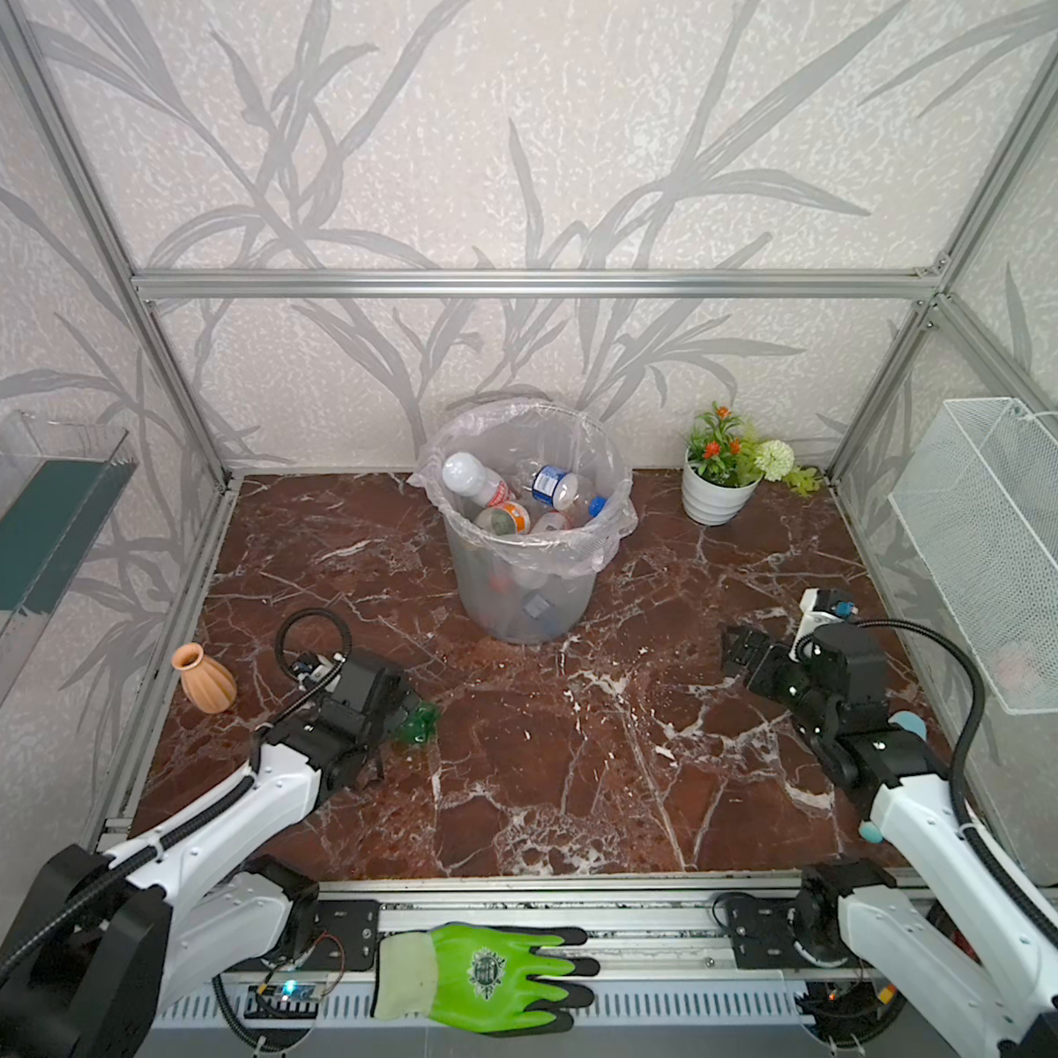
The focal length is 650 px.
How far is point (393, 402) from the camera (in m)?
1.151
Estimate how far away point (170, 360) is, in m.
1.045
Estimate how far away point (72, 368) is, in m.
0.865
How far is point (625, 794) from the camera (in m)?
0.857
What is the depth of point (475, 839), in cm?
82.5
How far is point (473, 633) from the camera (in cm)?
101.1
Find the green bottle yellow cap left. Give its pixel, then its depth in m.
(426, 723), 0.876 m
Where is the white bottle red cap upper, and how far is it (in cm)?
(465, 473), 87.2 cm
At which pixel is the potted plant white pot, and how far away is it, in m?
(706, 503), 1.094 m
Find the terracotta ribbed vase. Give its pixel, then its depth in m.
(211, 686), 0.875 m
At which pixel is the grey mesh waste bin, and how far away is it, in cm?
(521, 600), 91.8 cm
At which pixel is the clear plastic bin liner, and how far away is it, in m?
(499, 435), 0.936 m
